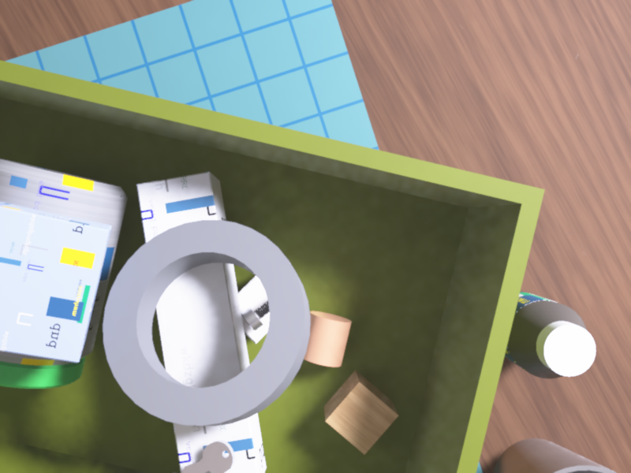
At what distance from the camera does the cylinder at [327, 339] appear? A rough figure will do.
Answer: 44 cm
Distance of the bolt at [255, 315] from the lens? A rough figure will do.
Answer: 42 cm
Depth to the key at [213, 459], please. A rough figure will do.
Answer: 38 cm
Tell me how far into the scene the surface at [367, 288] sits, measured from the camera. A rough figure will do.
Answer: 47 cm
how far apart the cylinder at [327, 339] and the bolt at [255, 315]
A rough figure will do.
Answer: 5 cm
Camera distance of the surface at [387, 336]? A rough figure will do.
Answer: 47 cm
